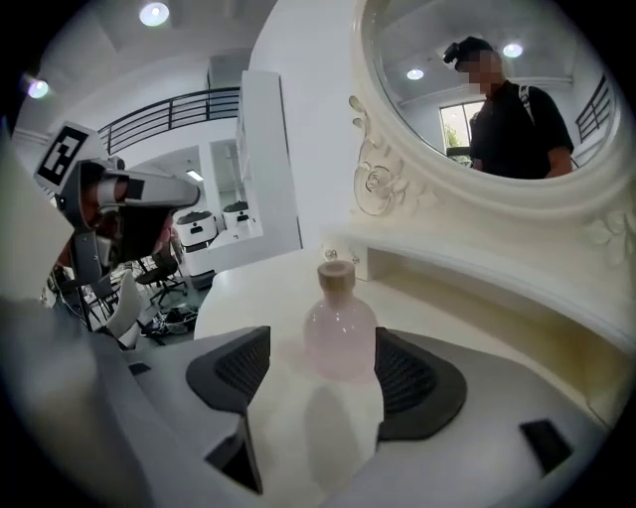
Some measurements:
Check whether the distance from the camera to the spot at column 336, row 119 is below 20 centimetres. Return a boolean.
False
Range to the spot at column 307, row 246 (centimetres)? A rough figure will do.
94 centimetres
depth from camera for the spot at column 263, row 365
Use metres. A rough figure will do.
0.08 metres
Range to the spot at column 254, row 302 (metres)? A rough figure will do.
0.26 metres
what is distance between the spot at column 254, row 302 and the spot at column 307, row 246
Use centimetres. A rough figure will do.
69 centimetres
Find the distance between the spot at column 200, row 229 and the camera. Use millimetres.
1647 millimetres
